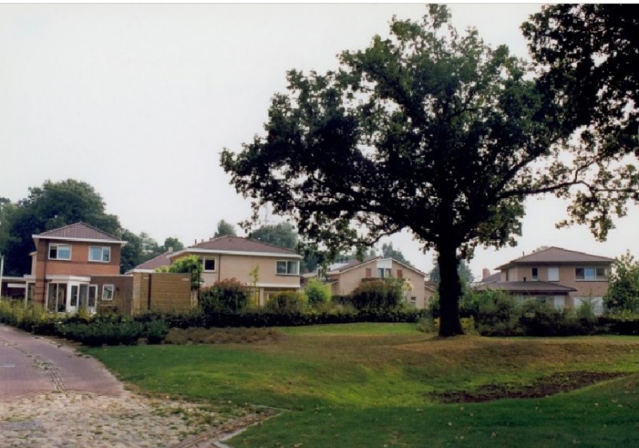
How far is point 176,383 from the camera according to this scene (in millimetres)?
16438

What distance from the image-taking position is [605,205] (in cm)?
2711

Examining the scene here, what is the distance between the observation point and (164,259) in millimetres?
71688

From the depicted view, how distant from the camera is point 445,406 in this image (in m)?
13.6

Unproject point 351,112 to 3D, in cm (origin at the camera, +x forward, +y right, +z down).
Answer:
(2561, 124, -428)

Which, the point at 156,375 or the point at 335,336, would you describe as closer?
the point at 156,375

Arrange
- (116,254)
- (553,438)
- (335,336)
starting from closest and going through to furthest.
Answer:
(553,438), (335,336), (116,254)

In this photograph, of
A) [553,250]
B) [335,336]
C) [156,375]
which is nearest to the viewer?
[156,375]

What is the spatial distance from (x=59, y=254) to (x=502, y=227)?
3911cm

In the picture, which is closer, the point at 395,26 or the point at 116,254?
the point at 395,26

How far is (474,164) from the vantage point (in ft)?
84.8

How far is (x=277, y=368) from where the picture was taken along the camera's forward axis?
62.4 ft

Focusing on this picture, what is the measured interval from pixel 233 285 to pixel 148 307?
4590 millimetres

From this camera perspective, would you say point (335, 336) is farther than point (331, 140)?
Yes

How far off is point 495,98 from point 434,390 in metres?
11.4

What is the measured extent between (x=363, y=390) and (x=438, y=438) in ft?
29.4

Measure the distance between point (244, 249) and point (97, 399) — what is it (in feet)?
144

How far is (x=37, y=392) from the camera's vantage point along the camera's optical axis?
15.4 m

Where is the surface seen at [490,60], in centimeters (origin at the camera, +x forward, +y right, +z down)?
(2522, 649, -618)

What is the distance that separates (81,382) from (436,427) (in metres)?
10.3

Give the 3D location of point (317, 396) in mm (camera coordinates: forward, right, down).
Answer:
(16219, -49, 4191)

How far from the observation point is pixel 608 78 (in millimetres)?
13133

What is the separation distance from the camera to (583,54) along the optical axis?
1335cm
